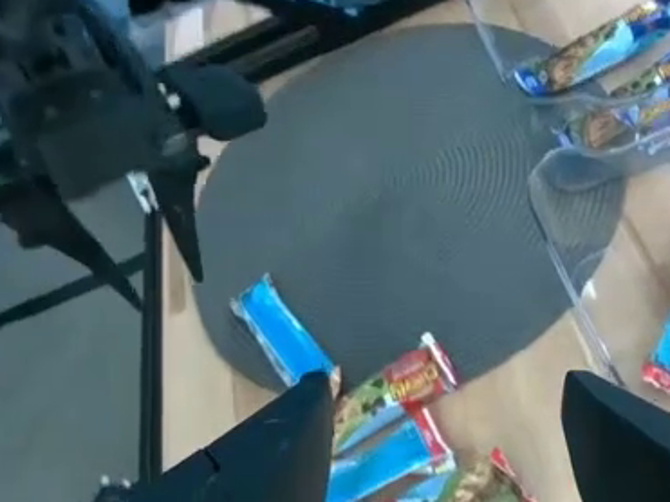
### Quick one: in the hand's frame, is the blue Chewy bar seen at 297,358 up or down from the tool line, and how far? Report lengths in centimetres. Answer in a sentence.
You'd move 12.9 centimeters down.

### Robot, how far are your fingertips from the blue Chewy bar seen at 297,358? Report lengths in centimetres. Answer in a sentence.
The gap is 32.3 centimeters.

